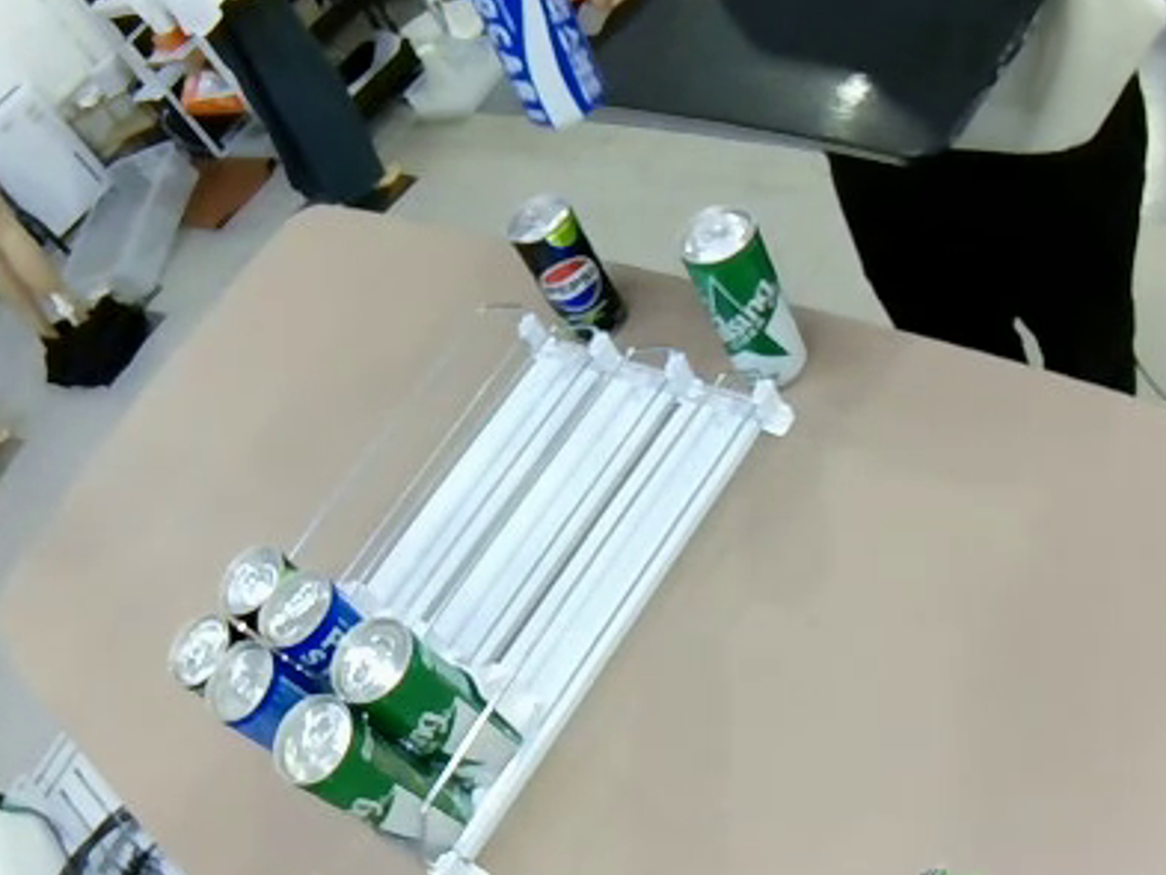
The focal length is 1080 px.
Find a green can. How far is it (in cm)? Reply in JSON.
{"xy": [722, 253], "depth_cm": 65.0}
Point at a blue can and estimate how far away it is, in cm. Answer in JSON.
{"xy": [307, 612], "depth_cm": 60.6}
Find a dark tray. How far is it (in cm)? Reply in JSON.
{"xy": [850, 34], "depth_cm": 71.3}
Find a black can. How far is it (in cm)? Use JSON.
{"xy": [544, 232], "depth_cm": 75.3}
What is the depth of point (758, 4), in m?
0.784
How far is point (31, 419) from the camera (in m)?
3.109
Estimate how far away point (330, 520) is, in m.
0.852
